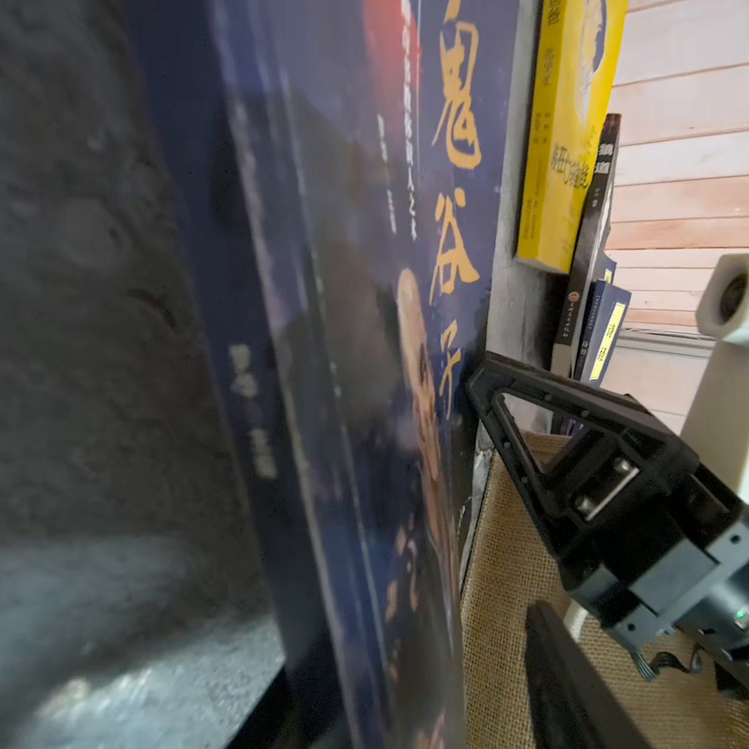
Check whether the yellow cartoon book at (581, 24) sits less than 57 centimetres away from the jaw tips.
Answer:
Yep
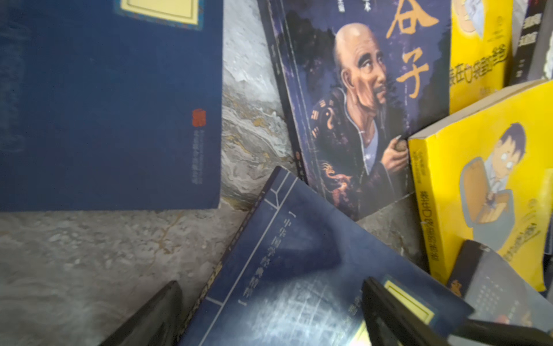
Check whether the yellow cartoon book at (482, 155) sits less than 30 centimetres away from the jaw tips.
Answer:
Yep
